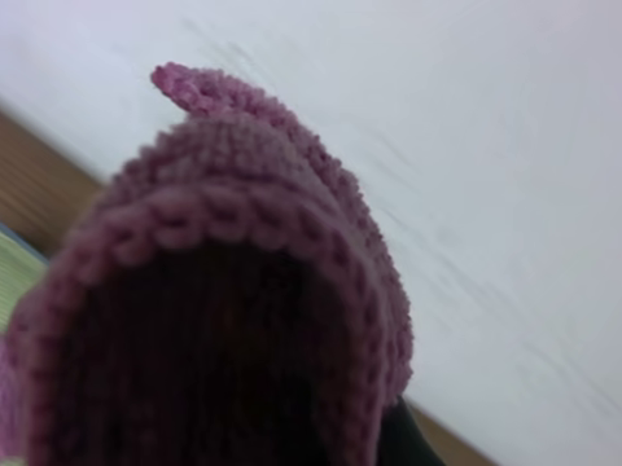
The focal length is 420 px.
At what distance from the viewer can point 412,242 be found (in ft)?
1.129

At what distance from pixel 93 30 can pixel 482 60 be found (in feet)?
0.877

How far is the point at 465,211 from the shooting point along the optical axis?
1.042 feet

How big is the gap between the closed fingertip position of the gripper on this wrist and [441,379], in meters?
0.381

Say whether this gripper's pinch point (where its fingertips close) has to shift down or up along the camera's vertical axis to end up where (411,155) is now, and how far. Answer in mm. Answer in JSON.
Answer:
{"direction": "up", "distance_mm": 90}

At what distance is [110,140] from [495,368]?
408mm

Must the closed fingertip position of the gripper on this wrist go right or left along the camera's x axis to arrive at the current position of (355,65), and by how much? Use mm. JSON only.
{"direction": "right", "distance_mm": 24}

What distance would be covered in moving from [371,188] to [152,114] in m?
0.179

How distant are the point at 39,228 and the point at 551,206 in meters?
0.369

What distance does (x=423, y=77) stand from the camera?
0.889 feet

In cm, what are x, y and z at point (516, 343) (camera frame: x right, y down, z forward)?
(19.3, 10.4, 37.9)

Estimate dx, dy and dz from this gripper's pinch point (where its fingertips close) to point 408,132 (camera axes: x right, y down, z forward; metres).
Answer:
(0.063, -0.105, 0.199)

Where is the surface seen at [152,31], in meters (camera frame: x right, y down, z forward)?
(-0.109, -0.139, 0.297)

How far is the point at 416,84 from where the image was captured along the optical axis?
0.900 feet

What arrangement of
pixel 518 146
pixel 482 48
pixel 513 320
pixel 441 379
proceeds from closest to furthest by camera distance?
1. pixel 482 48
2. pixel 518 146
3. pixel 513 320
4. pixel 441 379

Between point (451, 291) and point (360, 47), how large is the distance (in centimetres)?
21.6

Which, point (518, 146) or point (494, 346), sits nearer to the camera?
point (518, 146)

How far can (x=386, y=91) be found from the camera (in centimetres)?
28.1

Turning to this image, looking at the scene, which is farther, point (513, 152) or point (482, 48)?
point (513, 152)

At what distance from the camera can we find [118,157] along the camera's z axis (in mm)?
361

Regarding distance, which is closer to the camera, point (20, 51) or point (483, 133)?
point (483, 133)

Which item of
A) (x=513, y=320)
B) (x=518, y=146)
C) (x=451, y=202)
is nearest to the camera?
(x=518, y=146)

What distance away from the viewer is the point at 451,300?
1.209 ft

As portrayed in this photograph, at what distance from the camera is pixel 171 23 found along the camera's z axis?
0.952 ft

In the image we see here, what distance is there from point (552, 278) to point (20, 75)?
45.2 cm

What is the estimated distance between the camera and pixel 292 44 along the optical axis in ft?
0.916

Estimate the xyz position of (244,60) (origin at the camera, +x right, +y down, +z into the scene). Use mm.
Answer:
(-45, -119, 293)
